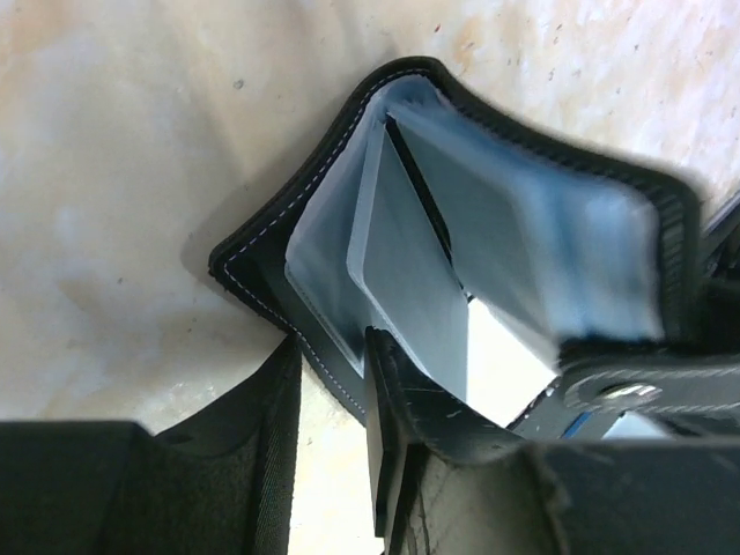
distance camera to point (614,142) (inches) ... 9.3
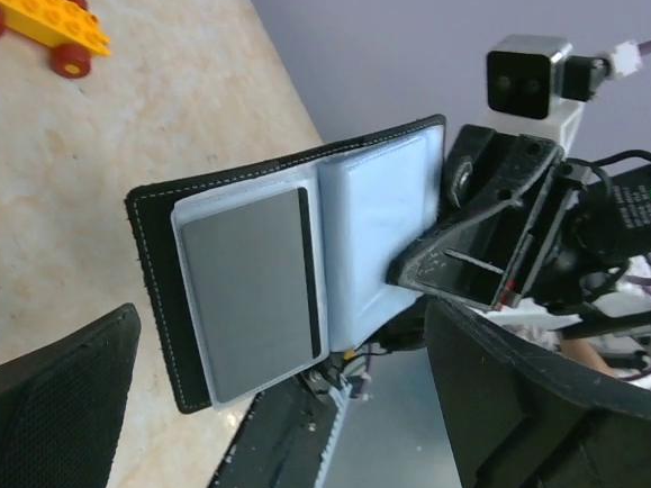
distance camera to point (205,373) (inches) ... 7.6
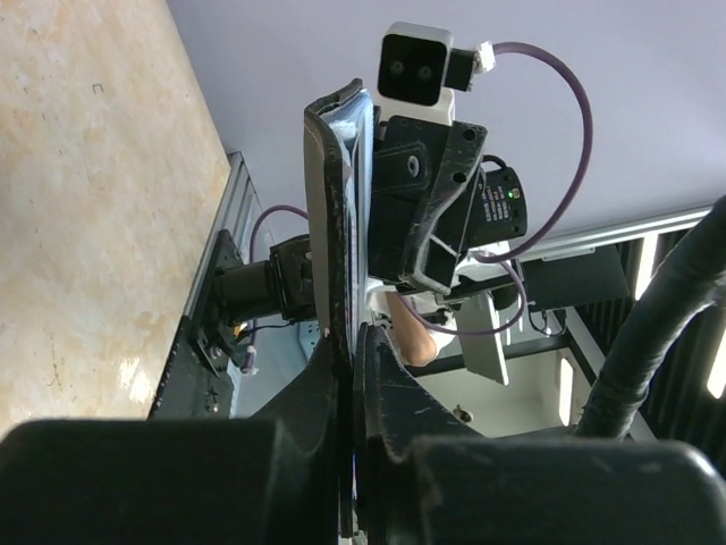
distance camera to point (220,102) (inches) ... 28.1
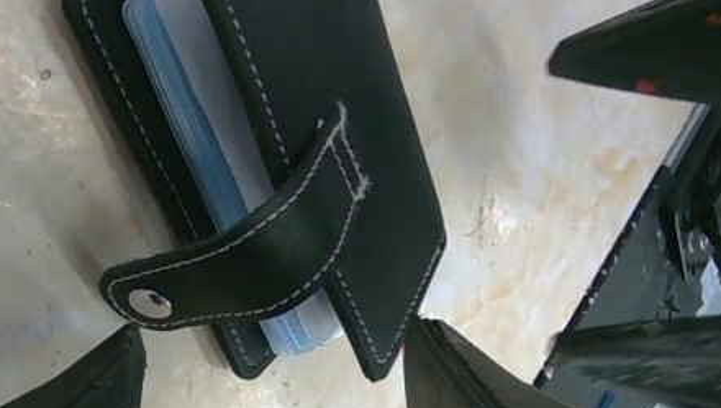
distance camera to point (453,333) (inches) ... 5.8
